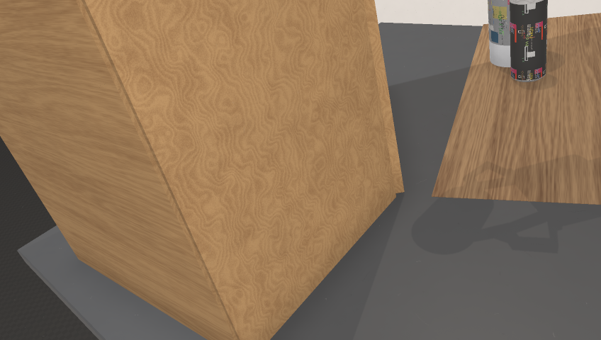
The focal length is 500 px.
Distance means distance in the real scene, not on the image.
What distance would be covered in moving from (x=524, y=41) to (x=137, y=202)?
64.1 centimetres

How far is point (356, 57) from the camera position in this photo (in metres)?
0.52

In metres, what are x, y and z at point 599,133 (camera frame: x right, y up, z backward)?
(0.391, 0.048, -0.656)

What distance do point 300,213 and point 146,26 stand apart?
0.24m

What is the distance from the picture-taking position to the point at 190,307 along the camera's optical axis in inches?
19.58

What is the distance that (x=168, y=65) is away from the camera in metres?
0.35

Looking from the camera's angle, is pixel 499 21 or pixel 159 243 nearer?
pixel 159 243

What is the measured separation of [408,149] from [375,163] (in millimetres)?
159

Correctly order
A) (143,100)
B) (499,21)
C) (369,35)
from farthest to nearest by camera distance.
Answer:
(499,21)
(369,35)
(143,100)

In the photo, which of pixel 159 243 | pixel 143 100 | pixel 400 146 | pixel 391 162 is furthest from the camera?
pixel 400 146

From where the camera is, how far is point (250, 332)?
47.7 centimetres

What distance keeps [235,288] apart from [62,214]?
290 mm

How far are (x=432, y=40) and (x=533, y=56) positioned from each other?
12.18 inches

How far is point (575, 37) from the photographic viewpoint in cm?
91.4

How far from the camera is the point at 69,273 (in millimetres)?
676

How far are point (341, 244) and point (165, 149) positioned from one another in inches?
10.63

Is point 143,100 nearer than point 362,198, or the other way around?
point 143,100

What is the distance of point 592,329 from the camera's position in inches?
16.90

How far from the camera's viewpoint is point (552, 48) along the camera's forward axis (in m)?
0.90

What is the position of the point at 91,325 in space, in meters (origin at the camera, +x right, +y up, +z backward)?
(-0.241, -0.180, -0.580)

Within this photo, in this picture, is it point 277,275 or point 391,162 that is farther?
point 391,162

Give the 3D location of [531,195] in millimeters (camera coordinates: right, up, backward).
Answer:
(270, -29, -588)

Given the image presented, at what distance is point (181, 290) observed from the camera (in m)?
0.48
